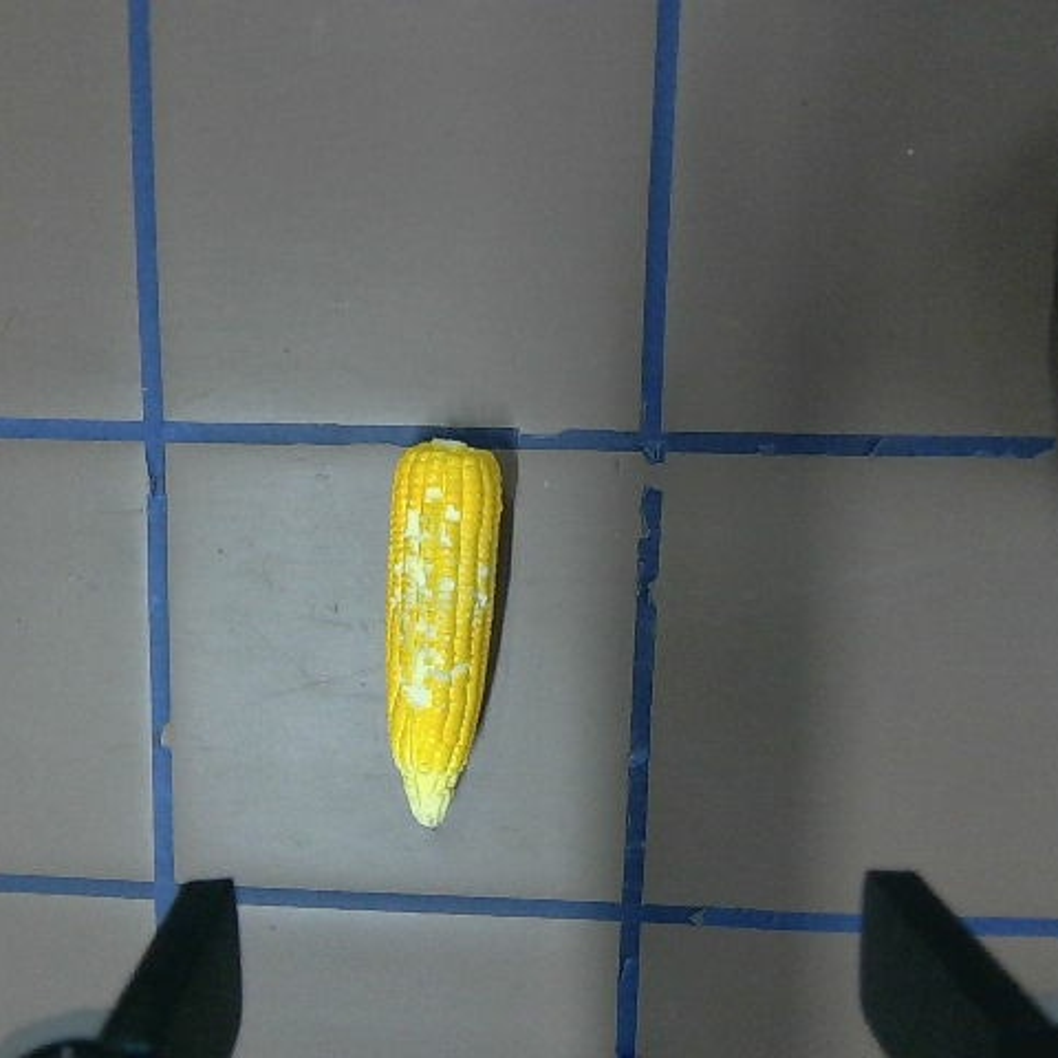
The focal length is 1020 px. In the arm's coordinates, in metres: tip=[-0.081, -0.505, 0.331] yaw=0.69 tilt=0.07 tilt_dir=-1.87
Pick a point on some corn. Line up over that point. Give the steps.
Corn: pixel (444, 538)
Spot straight below the gripper: (529, 549)
Error right in the picture ≈ -0.037 m
Error up in the picture ≈ 0.013 m
Picture right, in the arm's axes = (cos(yaw), sin(yaw)) = (cos(0.69), sin(0.69)) = (0.771, 0.637)
Picture up, in the arm's axes = (-sin(yaw), cos(yaw)) = (-0.637, 0.771)
Move = error right × picture right + error up × picture up = -0.037 × (0.771, 0.637) + 0.013 × (-0.637, 0.771) = (-0.037, -0.014) m
New position = tip + move = (-0.081, -0.505) + (-0.037, -0.014) = (-0.118, -0.519) m
Distance to move = √((-0.037)² + (-0.014)²) = 0.040 m
Lined up already (within 0.02 m)? 0.040 ≥ 0.02, so no
